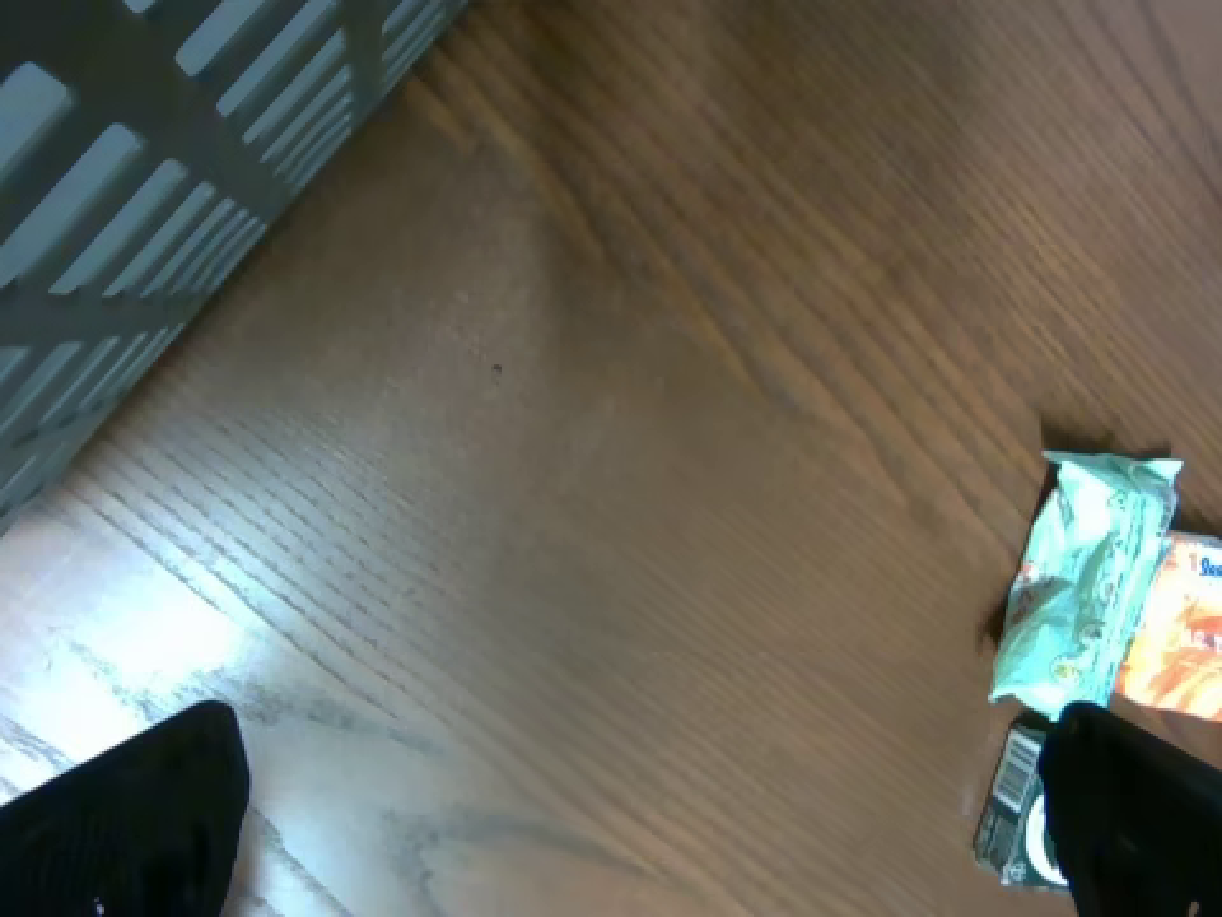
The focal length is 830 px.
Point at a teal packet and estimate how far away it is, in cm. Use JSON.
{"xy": [1093, 556], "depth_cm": 33.1}
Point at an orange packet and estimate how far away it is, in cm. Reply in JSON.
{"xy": [1210, 584], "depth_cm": 34.8}
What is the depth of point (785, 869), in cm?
34.9
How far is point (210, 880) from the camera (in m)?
0.090
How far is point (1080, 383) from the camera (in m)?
0.354
